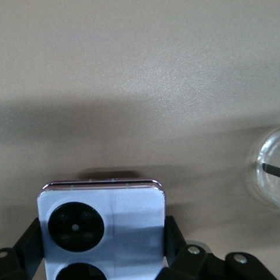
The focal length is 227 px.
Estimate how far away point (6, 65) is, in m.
0.148
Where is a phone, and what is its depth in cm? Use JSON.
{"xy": [101, 224], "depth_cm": 13.3}
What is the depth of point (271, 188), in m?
0.164
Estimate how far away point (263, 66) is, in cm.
15.1
